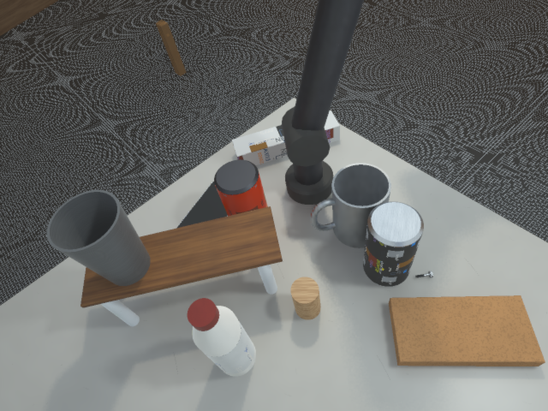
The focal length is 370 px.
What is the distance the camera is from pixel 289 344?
1.659 feet

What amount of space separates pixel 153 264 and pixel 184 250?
4.4 centimetres

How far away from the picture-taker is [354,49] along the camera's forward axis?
214.5 cm

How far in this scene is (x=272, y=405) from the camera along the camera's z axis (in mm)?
465

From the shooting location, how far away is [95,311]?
0.576 metres

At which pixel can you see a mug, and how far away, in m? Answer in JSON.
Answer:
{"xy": [354, 191], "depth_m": 0.586}

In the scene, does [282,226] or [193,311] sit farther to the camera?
[282,226]

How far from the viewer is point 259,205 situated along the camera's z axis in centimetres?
56.4

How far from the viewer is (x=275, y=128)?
709 millimetres

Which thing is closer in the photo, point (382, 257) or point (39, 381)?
point (382, 257)

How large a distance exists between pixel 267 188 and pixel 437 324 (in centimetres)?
34.7

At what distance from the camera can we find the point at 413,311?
0.487 meters

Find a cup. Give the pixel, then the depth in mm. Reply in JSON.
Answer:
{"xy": [88, 225], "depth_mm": 460}

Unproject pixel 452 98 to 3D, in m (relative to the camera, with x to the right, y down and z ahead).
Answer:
(0.858, -0.516, 1.796)

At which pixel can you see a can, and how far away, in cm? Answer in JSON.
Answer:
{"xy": [240, 187], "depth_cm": 52.2}

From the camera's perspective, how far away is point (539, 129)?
1.606 meters

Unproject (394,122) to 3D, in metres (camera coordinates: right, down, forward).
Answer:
(0.565, -0.392, 1.756)

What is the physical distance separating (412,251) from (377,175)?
0.424 feet

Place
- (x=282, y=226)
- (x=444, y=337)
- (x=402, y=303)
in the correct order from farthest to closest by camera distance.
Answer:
(x=282, y=226) > (x=402, y=303) > (x=444, y=337)

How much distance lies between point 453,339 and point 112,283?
0.437 m
